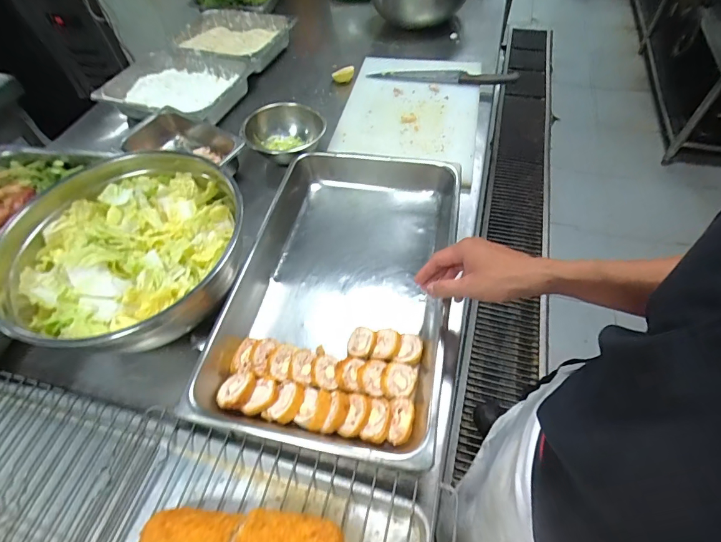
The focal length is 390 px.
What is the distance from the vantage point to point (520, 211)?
205.4 centimetres

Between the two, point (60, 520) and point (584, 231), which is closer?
point (60, 520)

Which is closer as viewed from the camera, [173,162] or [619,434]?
[619,434]

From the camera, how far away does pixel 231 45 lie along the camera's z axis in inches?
52.71

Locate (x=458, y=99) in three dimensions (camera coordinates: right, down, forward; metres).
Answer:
(0.239, -0.416, 0.954)

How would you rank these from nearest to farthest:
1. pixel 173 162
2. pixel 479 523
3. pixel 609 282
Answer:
pixel 609 282 → pixel 479 523 → pixel 173 162

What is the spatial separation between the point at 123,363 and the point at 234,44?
3.806ft

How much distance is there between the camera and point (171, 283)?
56.9 centimetres

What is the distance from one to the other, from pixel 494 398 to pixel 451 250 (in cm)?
114.1

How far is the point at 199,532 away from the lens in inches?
15.53

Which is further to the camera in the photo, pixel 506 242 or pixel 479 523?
pixel 506 242

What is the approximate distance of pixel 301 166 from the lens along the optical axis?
764 mm

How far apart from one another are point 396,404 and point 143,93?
1.090 metres

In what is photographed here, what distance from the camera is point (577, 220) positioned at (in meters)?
2.008

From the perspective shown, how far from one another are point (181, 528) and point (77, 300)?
1.131 feet

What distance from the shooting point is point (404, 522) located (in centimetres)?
44.6

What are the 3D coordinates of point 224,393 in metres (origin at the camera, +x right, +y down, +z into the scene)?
(-0.185, 0.167, 0.535)

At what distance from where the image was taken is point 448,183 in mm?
736

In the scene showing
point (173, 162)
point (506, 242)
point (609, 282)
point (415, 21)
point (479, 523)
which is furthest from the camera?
point (506, 242)

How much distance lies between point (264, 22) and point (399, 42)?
45.5 cm

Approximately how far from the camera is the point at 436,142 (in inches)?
33.80

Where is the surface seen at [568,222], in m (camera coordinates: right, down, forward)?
(1.048, -0.244, 1.980)

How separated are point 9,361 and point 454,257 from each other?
0.696m
